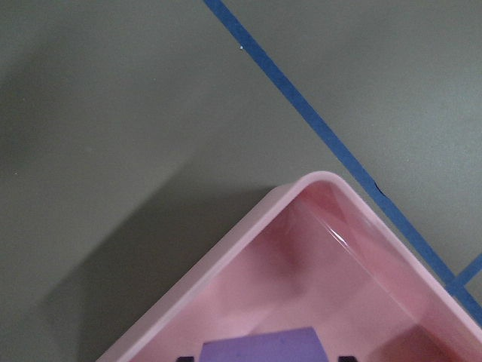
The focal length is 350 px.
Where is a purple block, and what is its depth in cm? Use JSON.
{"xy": [295, 345], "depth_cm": 16.3}
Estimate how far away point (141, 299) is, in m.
0.257
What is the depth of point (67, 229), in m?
0.253
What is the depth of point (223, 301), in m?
0.259
